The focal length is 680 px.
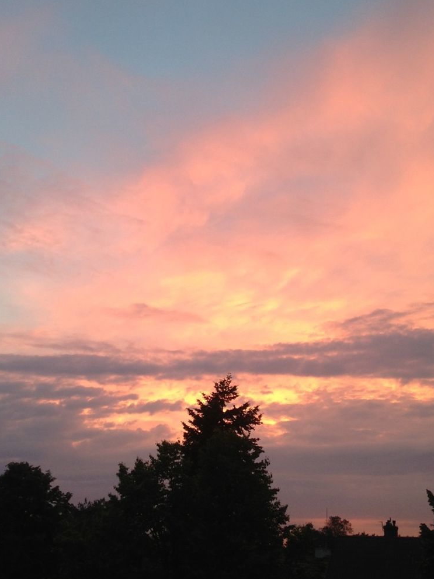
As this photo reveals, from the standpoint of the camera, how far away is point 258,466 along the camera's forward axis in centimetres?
3211

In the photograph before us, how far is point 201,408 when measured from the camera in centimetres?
5103

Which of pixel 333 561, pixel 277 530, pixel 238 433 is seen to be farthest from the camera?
pixel 333 561

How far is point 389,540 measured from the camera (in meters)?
60.3

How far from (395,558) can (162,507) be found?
34707mm

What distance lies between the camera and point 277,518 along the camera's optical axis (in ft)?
102

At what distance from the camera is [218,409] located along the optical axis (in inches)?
1974

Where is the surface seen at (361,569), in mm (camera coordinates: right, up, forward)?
(11947, -23276, 57257)

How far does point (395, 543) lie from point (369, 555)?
102 inches

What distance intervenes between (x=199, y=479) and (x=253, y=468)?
2536 mm

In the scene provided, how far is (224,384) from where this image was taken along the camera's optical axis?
5156 centimetres

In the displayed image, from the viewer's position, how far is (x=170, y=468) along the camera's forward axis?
31949 mm

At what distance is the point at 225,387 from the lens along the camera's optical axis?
51476mm

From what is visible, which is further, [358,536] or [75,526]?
[358,536]

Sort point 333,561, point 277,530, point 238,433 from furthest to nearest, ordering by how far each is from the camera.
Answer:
point 333,561 → point 238,433 → point 277,530

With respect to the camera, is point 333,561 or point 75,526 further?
point 333,561

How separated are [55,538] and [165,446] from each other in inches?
268

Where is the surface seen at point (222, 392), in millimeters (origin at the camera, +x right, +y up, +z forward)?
(394, -7759, 51174)

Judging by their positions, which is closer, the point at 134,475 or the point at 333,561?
the point at 134,475

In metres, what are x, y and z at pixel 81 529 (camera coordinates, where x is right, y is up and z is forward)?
(-6.39, -11.36, 32.66)

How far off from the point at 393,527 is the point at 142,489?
2019 inches

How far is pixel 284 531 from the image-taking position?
31.2 m

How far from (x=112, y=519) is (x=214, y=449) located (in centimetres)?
534
